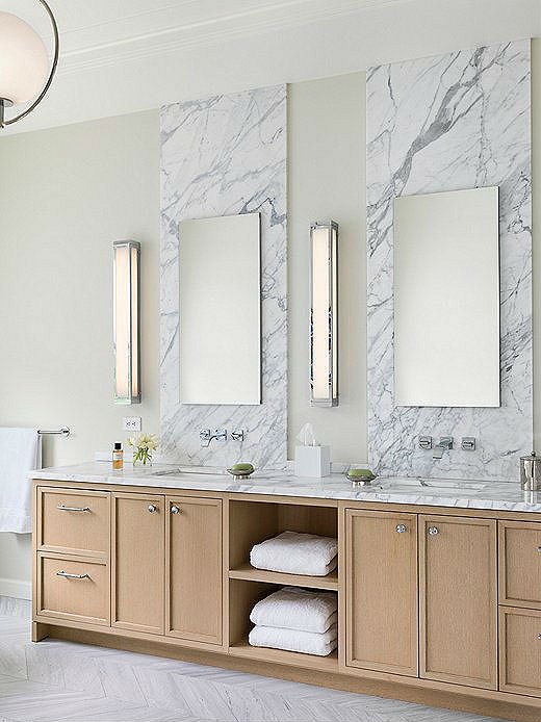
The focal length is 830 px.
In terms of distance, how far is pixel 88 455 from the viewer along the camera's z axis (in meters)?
4.40

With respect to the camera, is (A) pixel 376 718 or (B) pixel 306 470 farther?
(B) pixel 306 470

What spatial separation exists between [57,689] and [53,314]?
79.5 inches

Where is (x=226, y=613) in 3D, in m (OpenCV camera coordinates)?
(-0.18, 1.04, 3.41)

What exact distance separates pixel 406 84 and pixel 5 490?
294 centimetres

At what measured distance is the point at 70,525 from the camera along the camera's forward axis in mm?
3799

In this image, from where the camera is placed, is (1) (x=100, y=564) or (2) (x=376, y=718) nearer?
(2) (x=376, y=718)

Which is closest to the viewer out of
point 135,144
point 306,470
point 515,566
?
point 515,566

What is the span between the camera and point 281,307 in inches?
154

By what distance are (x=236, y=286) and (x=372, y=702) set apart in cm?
195

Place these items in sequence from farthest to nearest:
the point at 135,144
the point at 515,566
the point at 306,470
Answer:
the point at 135,144 → the point at 306,470 → the point at 515,566

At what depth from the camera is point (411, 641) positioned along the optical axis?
10.1 feet

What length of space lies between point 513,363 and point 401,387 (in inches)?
19.4

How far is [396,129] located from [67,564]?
248 cm

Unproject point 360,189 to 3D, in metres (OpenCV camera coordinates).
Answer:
(0.41, -0.78, 3.77)

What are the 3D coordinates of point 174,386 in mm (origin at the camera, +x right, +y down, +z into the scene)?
(-486, 129, 4168)

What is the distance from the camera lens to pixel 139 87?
4.04m

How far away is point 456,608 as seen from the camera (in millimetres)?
3000

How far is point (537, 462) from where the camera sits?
10.1 feet

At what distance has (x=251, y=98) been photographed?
400 cm

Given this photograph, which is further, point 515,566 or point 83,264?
point 83,264

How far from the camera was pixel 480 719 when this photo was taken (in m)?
3.00

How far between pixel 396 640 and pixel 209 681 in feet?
2.68
